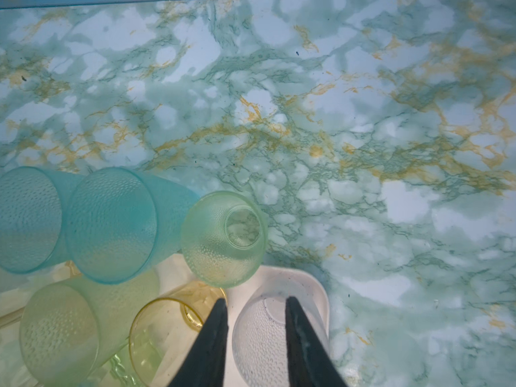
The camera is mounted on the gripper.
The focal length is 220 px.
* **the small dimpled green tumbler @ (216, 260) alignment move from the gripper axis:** 0.030 m left and 0.053 m down
